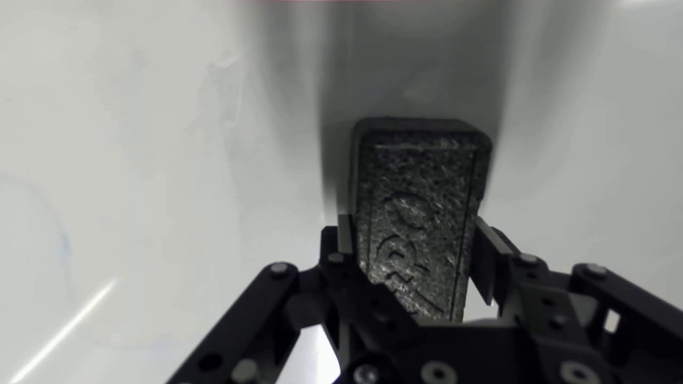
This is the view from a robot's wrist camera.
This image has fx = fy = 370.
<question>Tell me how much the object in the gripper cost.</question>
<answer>Can't tell from the photo.</answer>
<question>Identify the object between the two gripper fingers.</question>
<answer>It is a dark rectangular block with a speckled face and rounded corners, possibly a whiteboard eraser.</answer>
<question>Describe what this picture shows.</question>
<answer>A black robotic gripper holds a dark, speckled rectangular block with raised markings over a glossy white surface.</answer>
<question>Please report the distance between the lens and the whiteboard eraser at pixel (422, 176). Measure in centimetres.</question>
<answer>~13.5 cm</answer>
